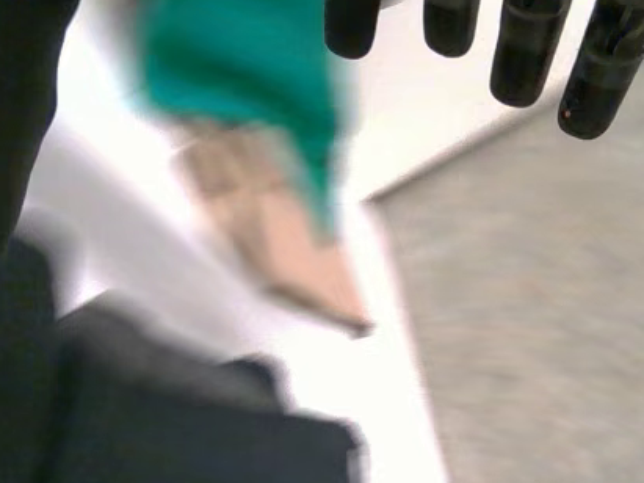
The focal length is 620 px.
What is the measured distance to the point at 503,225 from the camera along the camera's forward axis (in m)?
0.802

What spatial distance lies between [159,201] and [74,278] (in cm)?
11.4

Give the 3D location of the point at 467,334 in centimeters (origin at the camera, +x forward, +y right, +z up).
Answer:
(74.2, 17.6, -11.3)

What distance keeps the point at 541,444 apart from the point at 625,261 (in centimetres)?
22.6

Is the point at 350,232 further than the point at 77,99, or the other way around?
the point at 350,232

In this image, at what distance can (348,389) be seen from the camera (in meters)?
0.535

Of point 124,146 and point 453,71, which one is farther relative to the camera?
point 453,71

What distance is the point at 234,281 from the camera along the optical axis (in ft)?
1.463

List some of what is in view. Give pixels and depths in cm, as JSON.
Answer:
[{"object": "beige cloth", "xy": [279, 226], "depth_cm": 49.9}]

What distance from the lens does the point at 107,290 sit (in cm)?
32.4

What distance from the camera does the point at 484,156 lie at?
2.920 feet

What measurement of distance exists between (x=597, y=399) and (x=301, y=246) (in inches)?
13.82

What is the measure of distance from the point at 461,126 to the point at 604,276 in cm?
30.1

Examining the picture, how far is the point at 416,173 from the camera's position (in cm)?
93.0

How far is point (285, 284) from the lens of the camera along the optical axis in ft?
1.569

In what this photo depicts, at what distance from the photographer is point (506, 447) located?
2.100ft

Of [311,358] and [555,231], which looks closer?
[311,358]

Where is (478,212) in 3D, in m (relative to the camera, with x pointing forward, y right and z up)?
(0.838, 0.212, 0.039)
